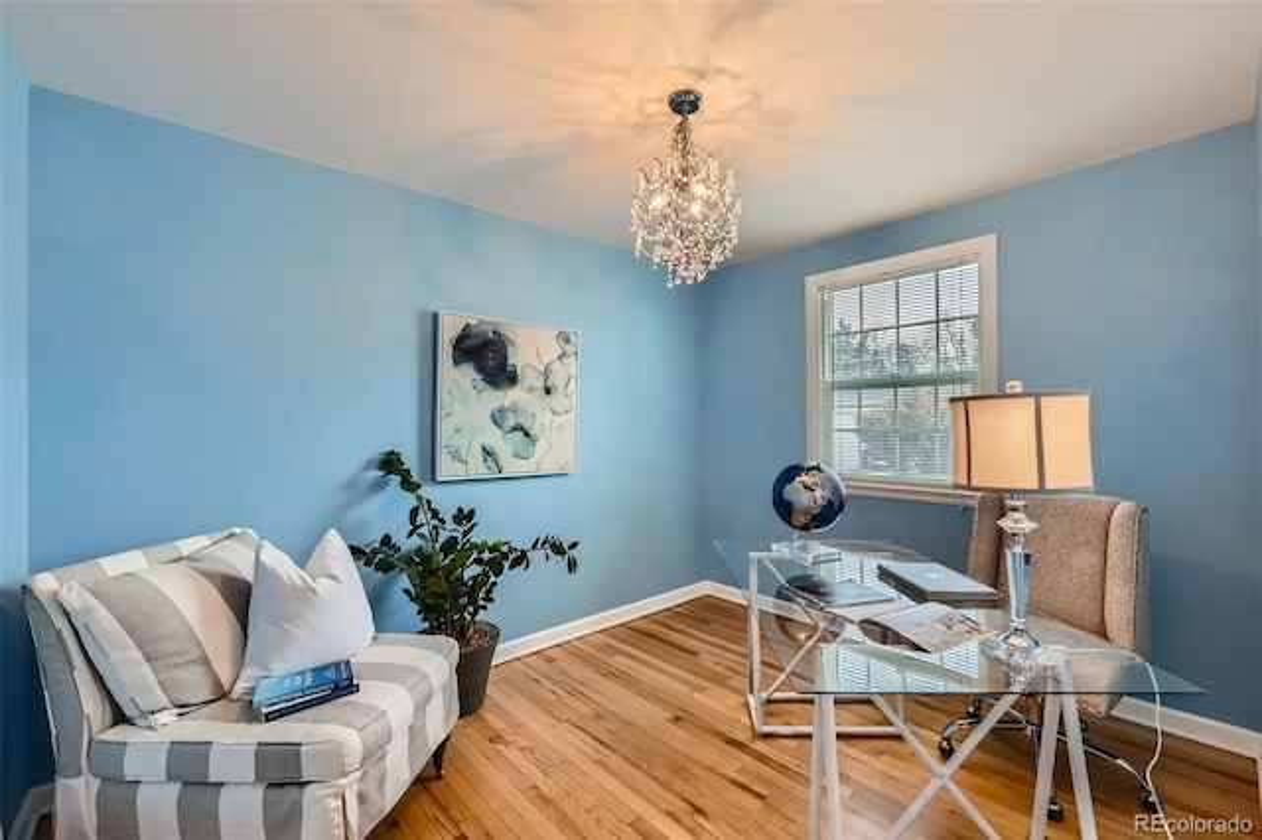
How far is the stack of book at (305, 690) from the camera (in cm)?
152.9
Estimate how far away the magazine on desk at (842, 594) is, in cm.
183.6
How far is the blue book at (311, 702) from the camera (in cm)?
148.6
